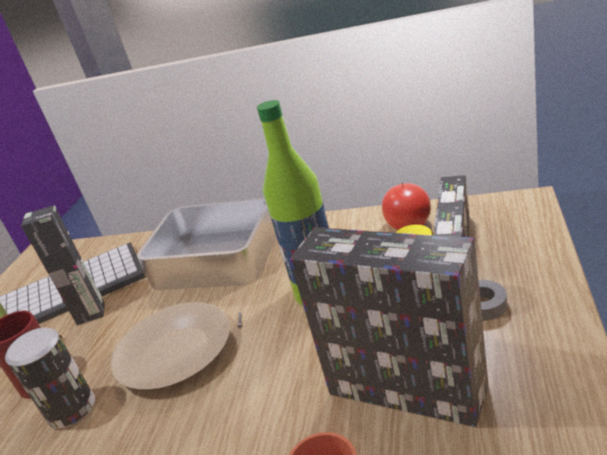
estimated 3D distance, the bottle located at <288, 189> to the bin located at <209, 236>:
381 mm.
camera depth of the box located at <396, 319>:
593 mm.
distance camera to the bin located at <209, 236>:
1109 mm.
